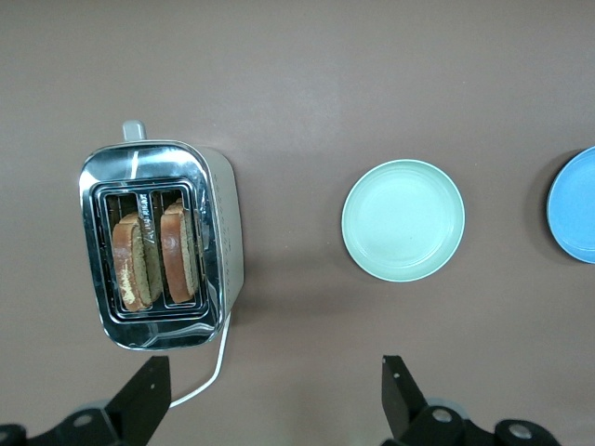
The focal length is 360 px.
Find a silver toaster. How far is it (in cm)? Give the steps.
Location: (139, 176)
Endpoints: (151, 140), (177, 347)
Apparent span = sqrt((177 - 151)^2 + (347 - 140)^2) = 209 px
True span: about 24.6 cm
Depth = focal length * true span / apparent span = 360 * 24.6 / 209 = 42.4 cm
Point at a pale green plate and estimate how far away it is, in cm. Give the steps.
Location: (403, 211)
Endpoints: (342, 220), (464, 220)
Apparent span = 464 - 342 = 122 px
True span: about 19.7 cm
Depth = focal length * true span / apparent span = 360 * 19.7 / 122 = 58.1 cm
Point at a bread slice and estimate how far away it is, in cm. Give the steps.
Location: (177, 242)
Endpoints: (172, 203), (184, 301)
Apparent span = sqrt((184 - 172)^2 + (301 - 203)^2) = 99 px
True span: about 11.2 cm
Depth = focal length * true span / apparent span = 360 * 11.2 / 99 = 40.7 cm
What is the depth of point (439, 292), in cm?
61.7
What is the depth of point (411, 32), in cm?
55.3
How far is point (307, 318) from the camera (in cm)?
62.2
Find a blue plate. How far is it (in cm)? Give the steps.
Location: (571, 200)
Endpoints: (571, 160), (571, 255)
Apparent span = 255 - 160 = 95 px
True span: about 15.5 cm
Depth = focal length * true span / apparent span = 360 * 15.5 / 95 = 58.7 cm
